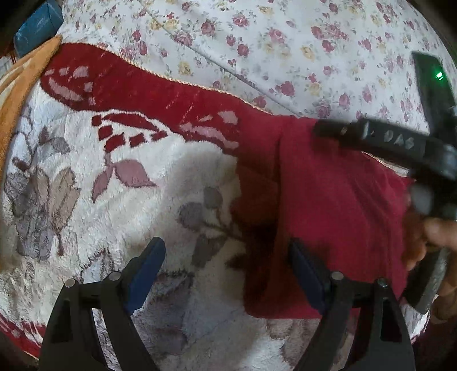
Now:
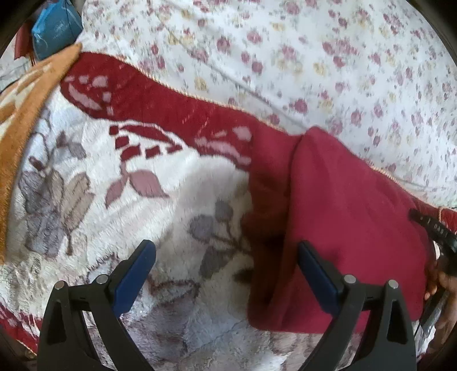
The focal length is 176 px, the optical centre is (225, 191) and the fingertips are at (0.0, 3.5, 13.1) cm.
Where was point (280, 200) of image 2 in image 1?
[269, 186]
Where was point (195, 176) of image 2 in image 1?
[182, 163]
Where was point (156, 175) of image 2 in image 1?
[142, 164]
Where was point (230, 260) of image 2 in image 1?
[221, 247]
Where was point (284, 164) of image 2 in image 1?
[272, 148]
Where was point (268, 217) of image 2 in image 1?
[258, 203]
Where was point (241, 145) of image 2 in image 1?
[227, 129]
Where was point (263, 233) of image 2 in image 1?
[254, 220]
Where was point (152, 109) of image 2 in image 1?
[135, 96]
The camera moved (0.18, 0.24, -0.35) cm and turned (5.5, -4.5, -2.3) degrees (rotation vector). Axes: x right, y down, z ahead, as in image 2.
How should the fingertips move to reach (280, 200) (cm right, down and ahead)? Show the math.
Same point in image 1: (269, 186)
Lens distortion: small
With the camera's turn undone = (269, 186) rotated by (-5.5, 4.5, 2.3) degrees = (284, 205)
Parallax in y = 205 - 200 = 5 px, too small to triangulate
Depth ≈ 15.0 cm
Right of the camera = (x - centre x) · depth / focal length = (280 - 225) · 15.0 / 176 = 4.7 cm
Down from the camera = (y - centre y) · depth / focal length = (200 - 191) · 15.0 / 176 = 0.8 cm
Offset = (right, down, depth) - fingertips = (4.7, 0.8, 15.0) - (0.0, 3.5, 13.1) = (4.7, -2.7, 1.9) cm
Between the fingers? no
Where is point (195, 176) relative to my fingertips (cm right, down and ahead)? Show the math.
Same point in image 1: (182, 163)
Lens distortion: small
With the camera's turn undone = (182, 163) rotated by (-5.5, 4.5, 2.3) degrees = (198, 179)
Parallax in x = 198 - 195 = 3 px, too small to triangulate
Depth ≈ 18.0 cm
Right of the camera = (x - centre x) · depth / focal length = (195 - 225) · 18.0 / 176 = -3.1 cm
Down from the camera = (y - centre y) · depth / focal length = (176 - 191) · 18.0 / 176 = -1.5 cm
Offset = (right, down, depth) - fingertips = (-3.1, -1.5, 18.0) - (0.0, 3.5, 13.1) = (-3.1, -5.0, 4.9) cm
Between the fingers? no
